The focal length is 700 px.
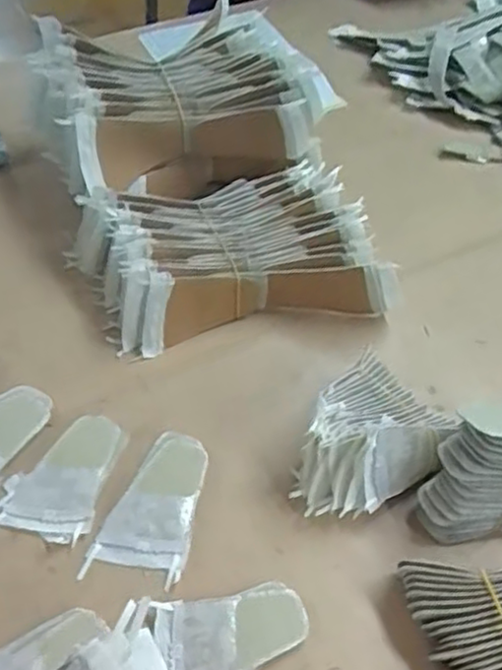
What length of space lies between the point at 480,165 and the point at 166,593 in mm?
512

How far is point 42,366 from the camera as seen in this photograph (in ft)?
1.714

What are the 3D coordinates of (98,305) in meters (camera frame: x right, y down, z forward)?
(-0.124, -0.023, 0.565)

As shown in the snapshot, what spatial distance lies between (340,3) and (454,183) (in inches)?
12.54

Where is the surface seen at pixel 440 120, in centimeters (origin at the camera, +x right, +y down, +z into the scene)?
(18.9, -21.2, 75.0)

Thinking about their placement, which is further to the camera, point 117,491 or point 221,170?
point 221,170

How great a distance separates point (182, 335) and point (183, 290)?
0.125ft

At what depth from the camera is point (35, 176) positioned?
64.5 centimetres

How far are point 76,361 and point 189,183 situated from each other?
194mm

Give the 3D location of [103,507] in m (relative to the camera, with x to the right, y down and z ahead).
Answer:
(-0.097, 0.114, 0.443)

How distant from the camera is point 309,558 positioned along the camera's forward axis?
1.450 ft

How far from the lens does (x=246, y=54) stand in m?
0.624

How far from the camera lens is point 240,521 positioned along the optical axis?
0.450 metres

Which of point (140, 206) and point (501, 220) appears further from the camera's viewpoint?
point (501, 220)

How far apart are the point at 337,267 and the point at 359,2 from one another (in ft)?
1.560

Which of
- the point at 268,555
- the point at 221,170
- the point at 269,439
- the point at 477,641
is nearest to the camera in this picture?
the point at 477,641

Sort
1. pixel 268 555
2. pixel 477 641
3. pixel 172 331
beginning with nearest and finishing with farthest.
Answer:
pixel 477 641 < pixel 268 555 < pixel 172 331

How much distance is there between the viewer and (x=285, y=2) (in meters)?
0.864

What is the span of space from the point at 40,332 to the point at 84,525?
179mm

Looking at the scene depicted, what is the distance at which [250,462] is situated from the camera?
47.9 cm

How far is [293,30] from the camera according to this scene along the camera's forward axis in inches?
32.80

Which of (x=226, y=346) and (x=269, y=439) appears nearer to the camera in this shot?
(x=269, y=439)

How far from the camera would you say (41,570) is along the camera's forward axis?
420 mm
